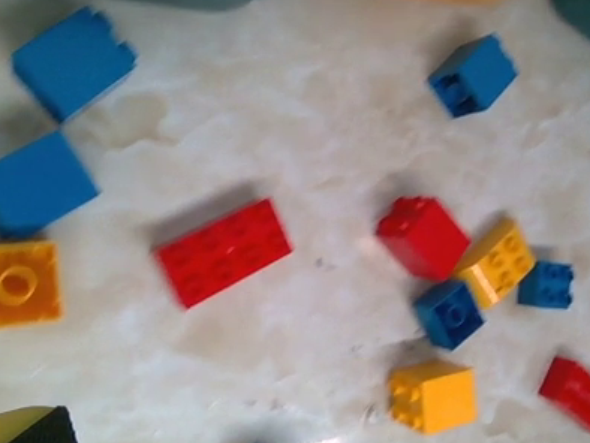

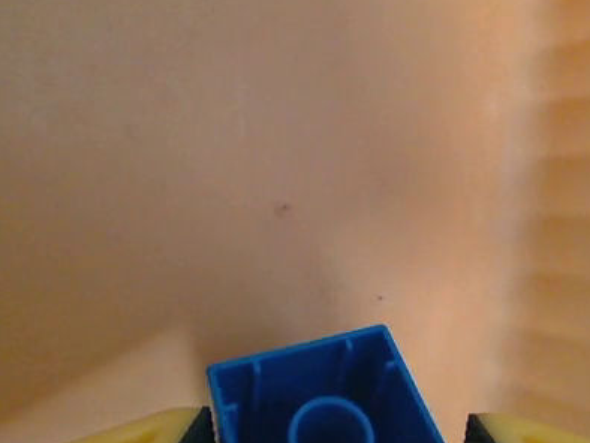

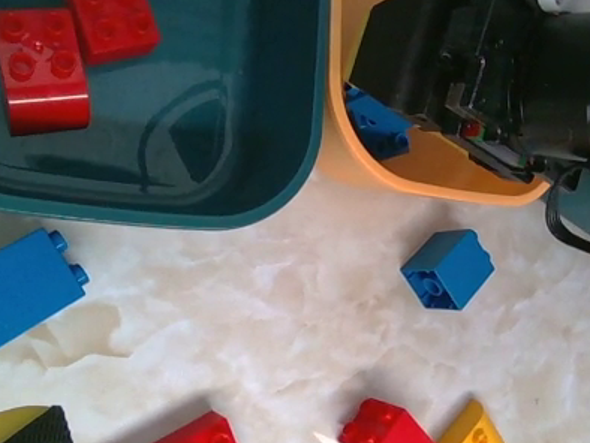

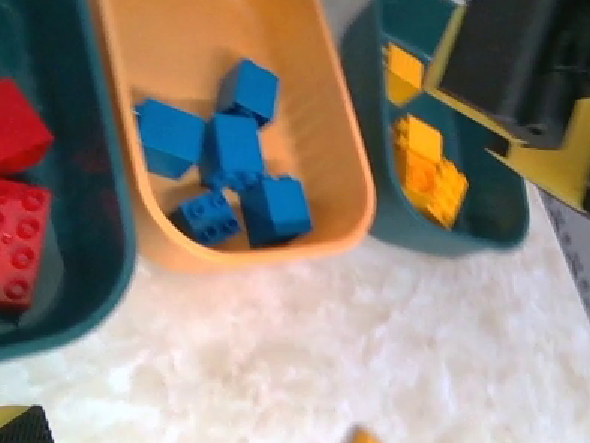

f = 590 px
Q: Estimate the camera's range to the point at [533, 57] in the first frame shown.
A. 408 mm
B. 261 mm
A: A
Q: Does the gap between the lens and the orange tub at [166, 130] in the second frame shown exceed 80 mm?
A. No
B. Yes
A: B
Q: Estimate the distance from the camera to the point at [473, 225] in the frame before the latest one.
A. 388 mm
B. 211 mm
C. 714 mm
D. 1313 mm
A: A
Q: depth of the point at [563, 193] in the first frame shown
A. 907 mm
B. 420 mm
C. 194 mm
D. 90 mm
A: B
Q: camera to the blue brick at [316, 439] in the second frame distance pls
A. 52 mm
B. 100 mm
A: B
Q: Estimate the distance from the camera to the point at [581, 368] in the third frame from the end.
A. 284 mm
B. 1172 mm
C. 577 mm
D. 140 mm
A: D
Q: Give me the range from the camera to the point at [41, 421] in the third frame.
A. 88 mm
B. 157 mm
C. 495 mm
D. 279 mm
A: A
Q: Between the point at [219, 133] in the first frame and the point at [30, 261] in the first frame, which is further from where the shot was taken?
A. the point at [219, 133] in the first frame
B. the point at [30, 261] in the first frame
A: A
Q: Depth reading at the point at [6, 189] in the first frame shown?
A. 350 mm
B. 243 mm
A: B
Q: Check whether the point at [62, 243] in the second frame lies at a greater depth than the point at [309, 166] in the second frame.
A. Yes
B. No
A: B
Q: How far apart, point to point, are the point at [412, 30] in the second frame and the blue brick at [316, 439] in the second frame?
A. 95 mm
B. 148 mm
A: A
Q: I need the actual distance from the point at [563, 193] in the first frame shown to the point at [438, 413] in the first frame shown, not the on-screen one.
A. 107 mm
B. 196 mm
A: B
